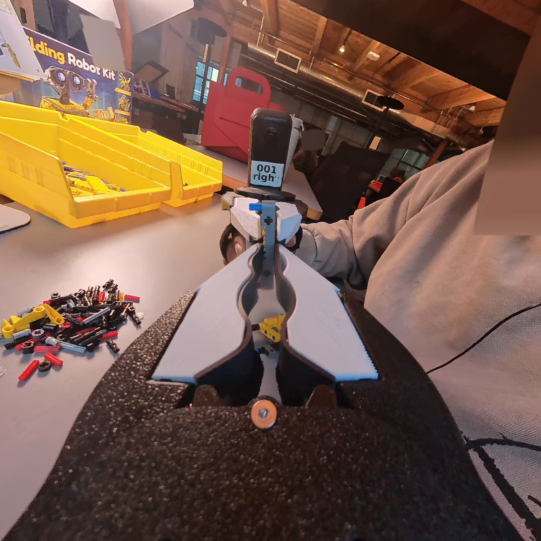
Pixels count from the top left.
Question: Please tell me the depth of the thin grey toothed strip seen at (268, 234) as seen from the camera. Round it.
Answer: Estimated at 13 cm.

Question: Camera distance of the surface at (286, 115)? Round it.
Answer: Estimated at 24 cm.

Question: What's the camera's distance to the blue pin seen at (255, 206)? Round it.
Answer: 13 cm, roughly.

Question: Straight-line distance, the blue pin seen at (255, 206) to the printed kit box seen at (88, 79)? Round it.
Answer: Roughly 67 cm.

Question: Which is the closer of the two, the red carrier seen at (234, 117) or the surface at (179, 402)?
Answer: The nearer one is the surface at (179, 402).

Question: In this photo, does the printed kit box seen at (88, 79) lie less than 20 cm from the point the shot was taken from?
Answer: no

